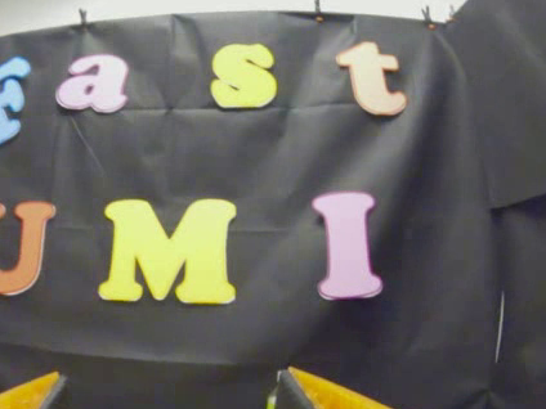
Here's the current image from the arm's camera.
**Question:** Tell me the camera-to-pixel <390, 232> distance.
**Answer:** ~108.6 centimetres

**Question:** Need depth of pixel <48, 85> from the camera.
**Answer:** ~114.4 centimetres

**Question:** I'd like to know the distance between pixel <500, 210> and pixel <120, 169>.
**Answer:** ~109.2 centimetres

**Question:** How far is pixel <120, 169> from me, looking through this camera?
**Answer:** ~109.4 centimetres

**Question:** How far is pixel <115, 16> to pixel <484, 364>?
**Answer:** ~173.1 centimetres

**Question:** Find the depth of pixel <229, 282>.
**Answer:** ~103.9 centimetres

